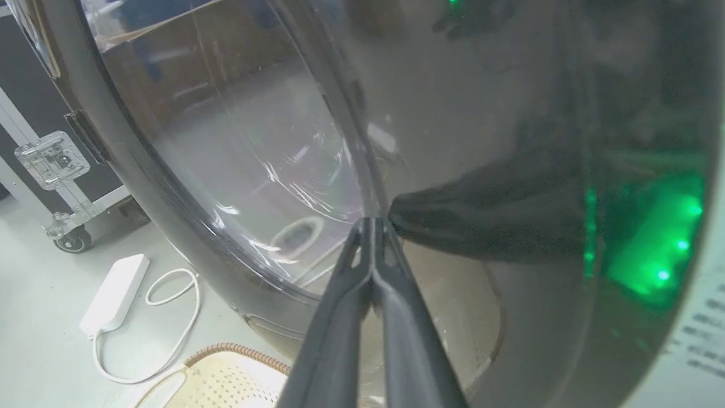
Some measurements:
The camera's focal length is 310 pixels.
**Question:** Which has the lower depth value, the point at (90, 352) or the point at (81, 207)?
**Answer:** point at (90, 352)

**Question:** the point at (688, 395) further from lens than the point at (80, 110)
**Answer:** nope

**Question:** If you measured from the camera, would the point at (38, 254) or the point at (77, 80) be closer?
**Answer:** point at (77, 80)

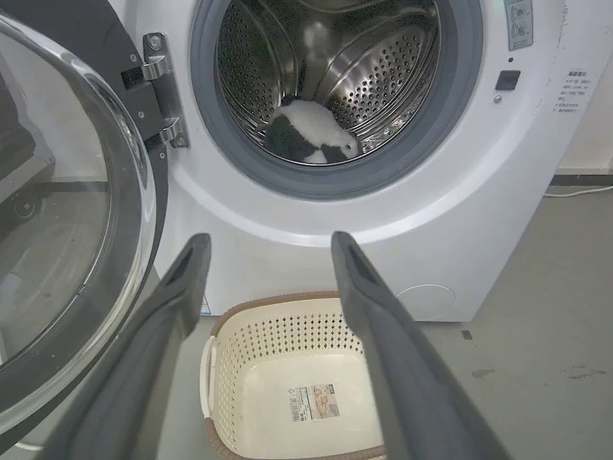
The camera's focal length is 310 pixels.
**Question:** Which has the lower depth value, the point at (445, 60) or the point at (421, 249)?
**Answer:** point at (445, 60)

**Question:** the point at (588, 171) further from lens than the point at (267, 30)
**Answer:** yep

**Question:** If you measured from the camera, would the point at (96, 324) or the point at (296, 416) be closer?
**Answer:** point at (96, 324)

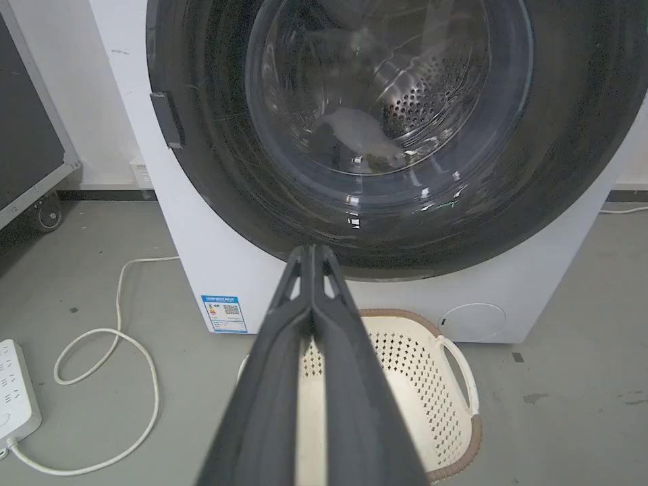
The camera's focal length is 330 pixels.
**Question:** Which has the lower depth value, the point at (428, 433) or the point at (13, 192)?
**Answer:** point at (428, 433)

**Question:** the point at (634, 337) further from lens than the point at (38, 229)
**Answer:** nope

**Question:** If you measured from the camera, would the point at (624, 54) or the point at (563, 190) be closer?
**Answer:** point at (624, 54)

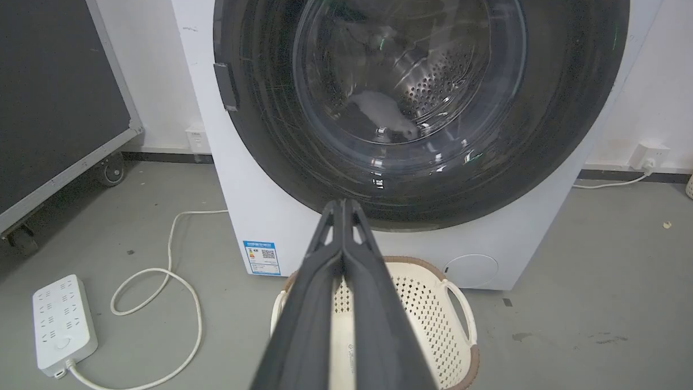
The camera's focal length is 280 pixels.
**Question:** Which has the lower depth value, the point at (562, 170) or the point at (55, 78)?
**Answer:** point at (562, 170)

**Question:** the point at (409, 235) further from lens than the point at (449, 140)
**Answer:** yep

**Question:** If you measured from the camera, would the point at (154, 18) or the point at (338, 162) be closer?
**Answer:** point at (338, 162)

